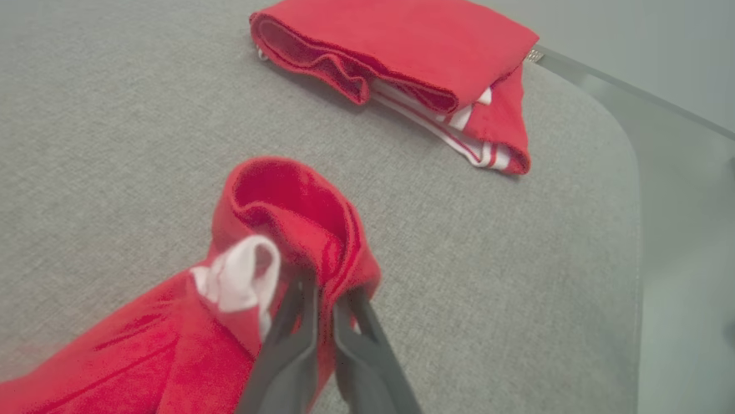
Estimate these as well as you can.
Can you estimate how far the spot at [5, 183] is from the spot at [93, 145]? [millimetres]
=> 38
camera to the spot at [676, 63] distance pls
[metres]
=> 1.13
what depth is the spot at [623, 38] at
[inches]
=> 45
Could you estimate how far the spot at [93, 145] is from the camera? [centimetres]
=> 17
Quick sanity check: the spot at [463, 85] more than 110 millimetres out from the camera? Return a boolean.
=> True
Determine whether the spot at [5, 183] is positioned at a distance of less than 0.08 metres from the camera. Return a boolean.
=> False
